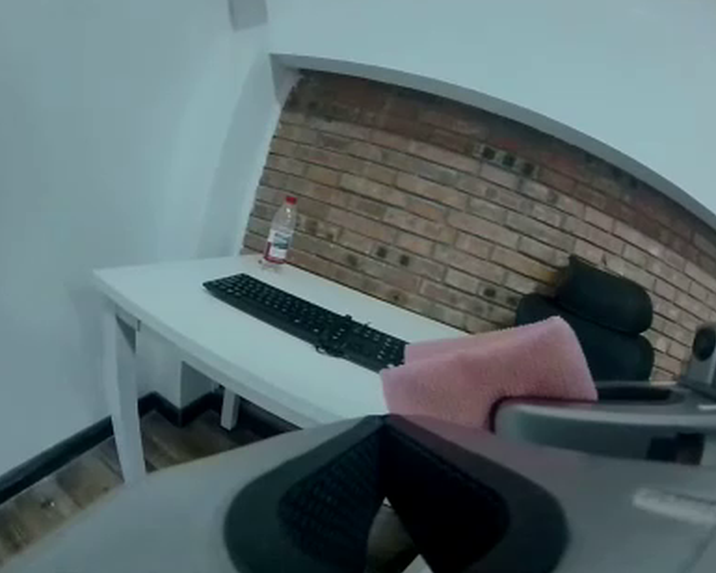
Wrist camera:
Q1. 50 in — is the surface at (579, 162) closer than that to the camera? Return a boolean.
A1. true

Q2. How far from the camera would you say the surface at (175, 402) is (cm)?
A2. 98.8 cm

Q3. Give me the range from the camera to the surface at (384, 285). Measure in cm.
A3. 91.2 cm

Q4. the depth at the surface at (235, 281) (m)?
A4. 0.571 m

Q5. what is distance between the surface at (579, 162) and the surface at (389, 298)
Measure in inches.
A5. 30.6 in

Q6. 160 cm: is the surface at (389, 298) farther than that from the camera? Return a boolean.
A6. false

